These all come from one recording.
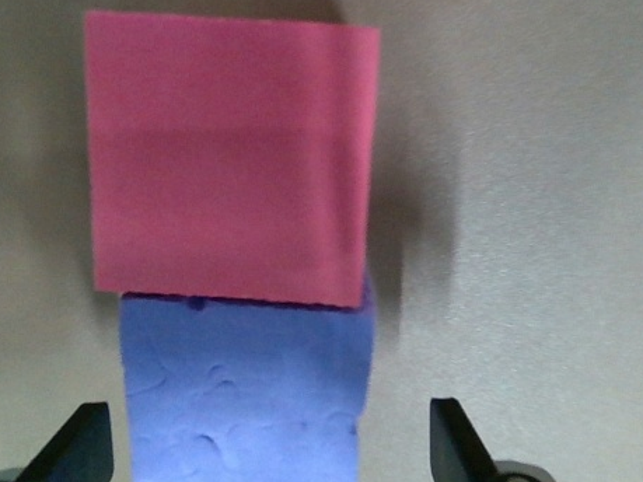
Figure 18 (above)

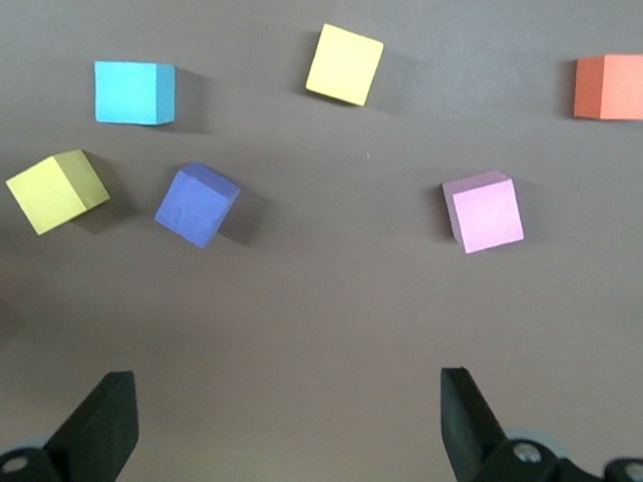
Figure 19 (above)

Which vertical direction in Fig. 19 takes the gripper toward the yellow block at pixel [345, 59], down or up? up
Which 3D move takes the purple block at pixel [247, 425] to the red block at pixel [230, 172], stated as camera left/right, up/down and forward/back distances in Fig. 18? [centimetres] 0.2 cm to the left; 5.9 cm up; 1.7 cm back
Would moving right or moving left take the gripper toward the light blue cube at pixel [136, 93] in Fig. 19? left
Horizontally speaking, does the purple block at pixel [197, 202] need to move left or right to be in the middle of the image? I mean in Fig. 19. right
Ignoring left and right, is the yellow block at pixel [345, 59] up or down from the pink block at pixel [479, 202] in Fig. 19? up
